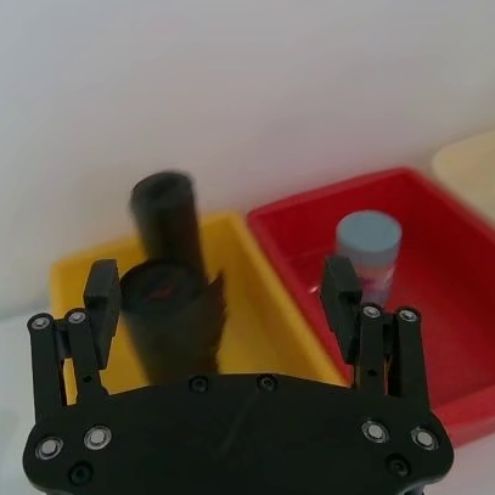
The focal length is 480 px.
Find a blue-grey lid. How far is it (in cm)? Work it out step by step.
Pixel: (369, 236)
Opposite edges: (335, 234), (400, 240)
Span in pixels = √((400 − 335)² + (240 − 234)²) = 65 px
Real span ≈ 5.0 cm
Depth = focal length × real span / span in pixels = 480 × 5.0 / 65 = 36.9 cm
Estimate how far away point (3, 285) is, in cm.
44.5
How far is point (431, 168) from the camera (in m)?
0.48
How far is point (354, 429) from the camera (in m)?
0.11
